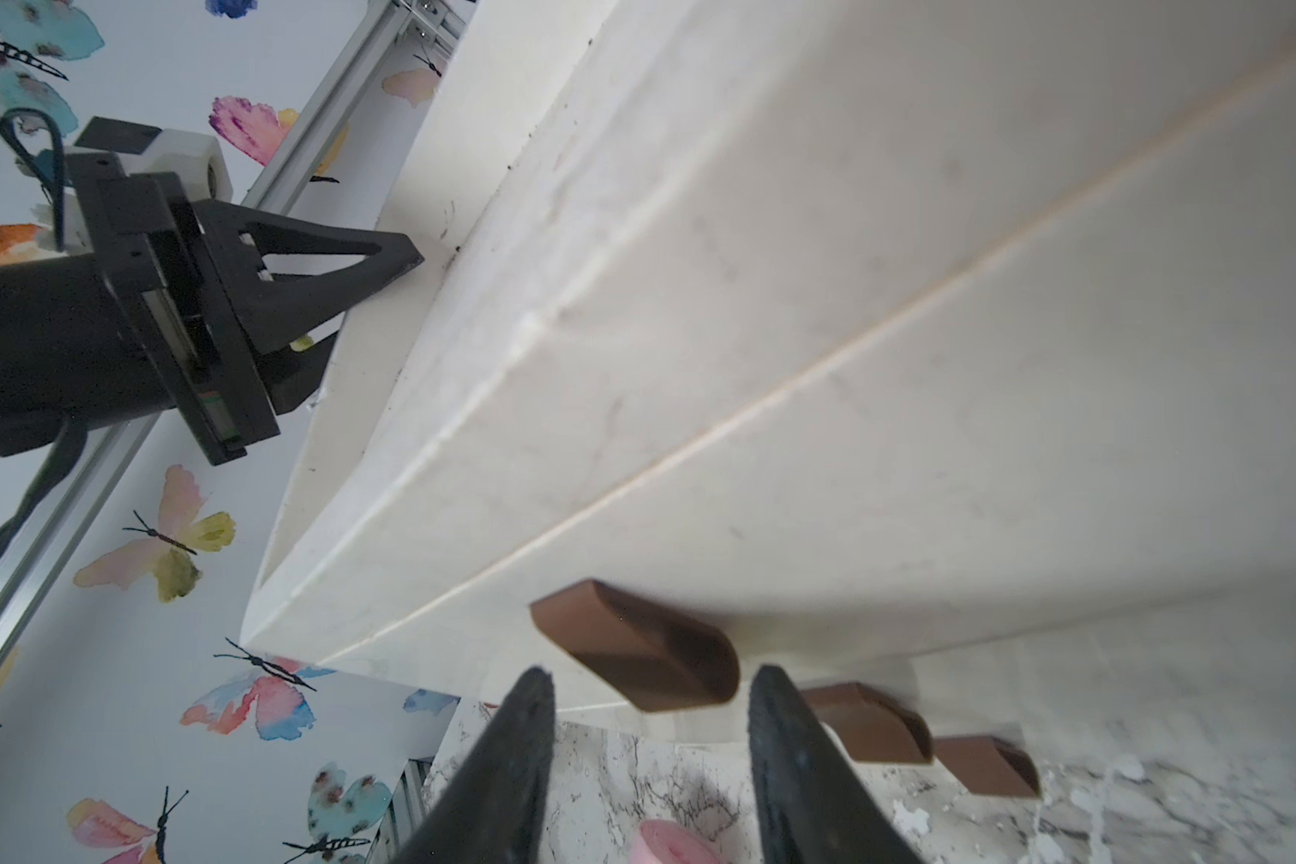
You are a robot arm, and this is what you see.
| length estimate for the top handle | 40 mm |
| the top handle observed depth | 87 mm |
